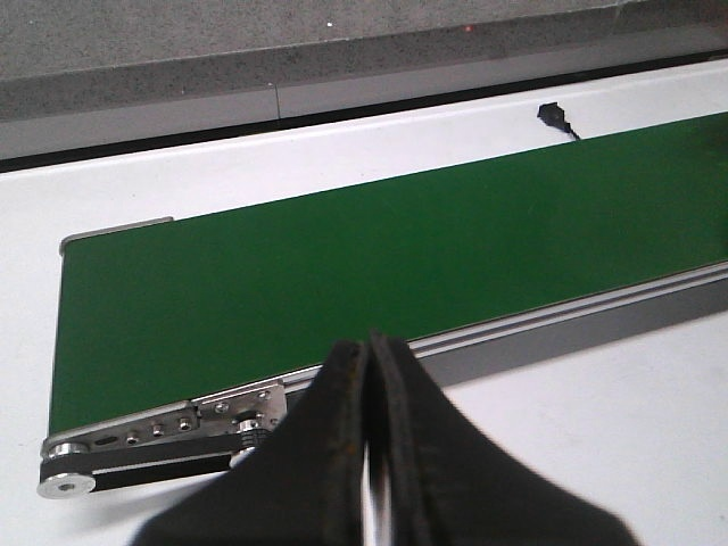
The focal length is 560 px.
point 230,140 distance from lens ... 59 centimeters
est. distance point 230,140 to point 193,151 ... 4 centimeters
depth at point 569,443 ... 37 centimeters
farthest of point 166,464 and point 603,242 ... point 603,242
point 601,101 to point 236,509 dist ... 67 centimeters
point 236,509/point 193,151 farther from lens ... point 193,151
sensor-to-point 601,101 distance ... 64 centimeters
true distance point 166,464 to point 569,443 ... 25 centimeters
